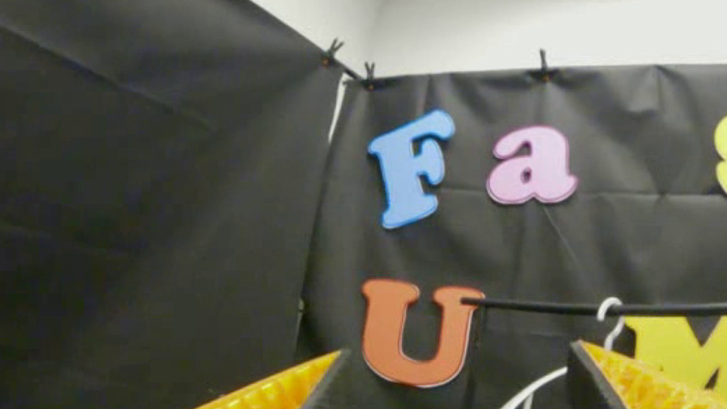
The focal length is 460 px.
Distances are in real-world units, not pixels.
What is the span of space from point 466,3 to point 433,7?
19.6 centimetres

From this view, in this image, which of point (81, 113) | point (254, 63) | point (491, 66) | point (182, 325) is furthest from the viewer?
point (491, 66)

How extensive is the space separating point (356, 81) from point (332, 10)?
1.140 meters

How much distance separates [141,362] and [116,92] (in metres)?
0.484

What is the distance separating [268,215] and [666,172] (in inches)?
33.15

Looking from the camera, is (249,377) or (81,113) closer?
(81,113)

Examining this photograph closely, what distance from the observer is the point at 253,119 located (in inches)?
34.01

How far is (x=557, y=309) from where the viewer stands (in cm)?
52.3

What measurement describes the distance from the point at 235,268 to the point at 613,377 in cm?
77.6

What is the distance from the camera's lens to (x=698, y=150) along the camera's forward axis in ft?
2.453

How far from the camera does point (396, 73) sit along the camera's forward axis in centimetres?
120.7

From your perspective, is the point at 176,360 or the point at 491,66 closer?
the point at 176,360

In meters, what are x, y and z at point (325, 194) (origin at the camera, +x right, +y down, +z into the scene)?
(-0.092, -0.025, 1.073)

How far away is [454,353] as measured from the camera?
2.818 feet

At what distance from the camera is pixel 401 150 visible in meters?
1.074

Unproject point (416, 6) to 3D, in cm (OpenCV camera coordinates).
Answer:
(25.5, -123.8, 220.9)

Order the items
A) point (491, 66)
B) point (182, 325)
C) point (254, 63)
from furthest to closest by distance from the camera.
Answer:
point (491, 66) > point (254, 63) > point (182, 325)

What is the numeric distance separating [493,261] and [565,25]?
1.455 m

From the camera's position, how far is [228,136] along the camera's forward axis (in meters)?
0.813

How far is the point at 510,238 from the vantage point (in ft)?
2.972

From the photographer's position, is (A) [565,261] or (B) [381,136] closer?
(A) [565,261]

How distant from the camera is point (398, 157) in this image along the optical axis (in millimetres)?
1072

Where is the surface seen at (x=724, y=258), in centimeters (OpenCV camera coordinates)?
(70.0, 15.2, 65.9)
